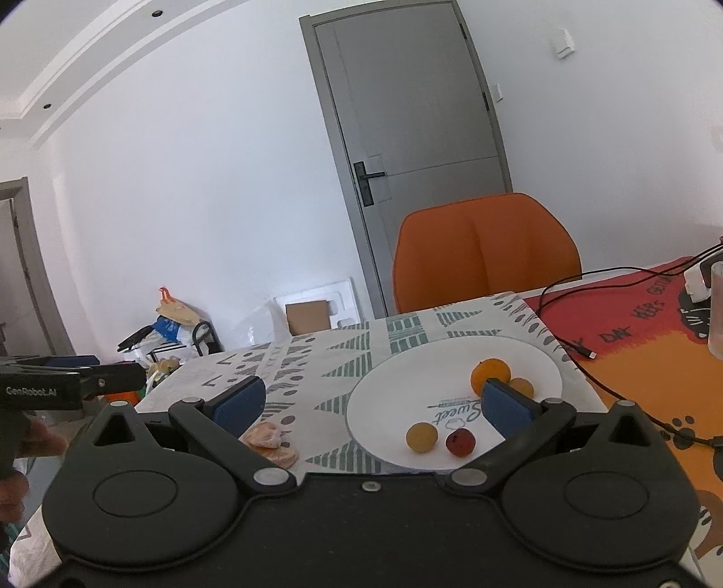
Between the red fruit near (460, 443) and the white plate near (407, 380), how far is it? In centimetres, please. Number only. 12.5
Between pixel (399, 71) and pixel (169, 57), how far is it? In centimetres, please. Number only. 146.8
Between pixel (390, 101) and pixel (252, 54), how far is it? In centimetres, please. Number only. 85.7
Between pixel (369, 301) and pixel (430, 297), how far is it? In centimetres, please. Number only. 108.0
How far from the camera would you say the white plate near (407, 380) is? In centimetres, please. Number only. 36.3
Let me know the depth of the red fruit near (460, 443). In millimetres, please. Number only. 245
